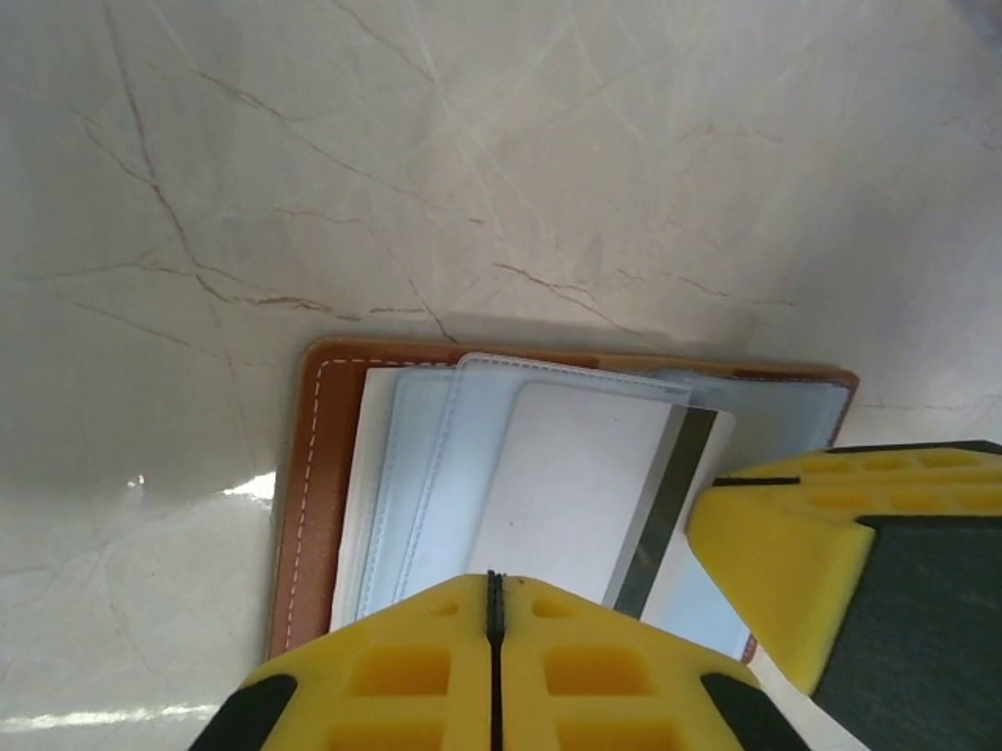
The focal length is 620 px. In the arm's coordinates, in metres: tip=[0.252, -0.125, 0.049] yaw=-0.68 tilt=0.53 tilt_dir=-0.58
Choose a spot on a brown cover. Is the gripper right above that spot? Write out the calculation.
Brown cover: at (310, 492)
Where the gripper would land: (431, 529)
Error right in the image ≈ -0.019 m
Error up in the image ≈ 0.011 m
Image right, in the arm's axes = (cos(yaw), sin(yaw)) = (cos(-0.68), sin(-0.68)) = (0.778, -0.629)
Image up, in the arm's axes = (-sin(yaw), cos(yaw)) = (0.629, 0.778)
Move = error right · image right + error up · image up = -0.019 · (0.778, -0.629) + 0.011 · (0.629, 0.778) = (-0.008, 0.021) m
New position = tip + move = (0.252, -0.125) + (-0.008, 0.021) = (0.244, -0.104) m
Length of the move = √((-0.008)² + 0.021²) = 0.022 m
Lined up (within 0.02 m)? 0.022 ≥ 0.02, so no
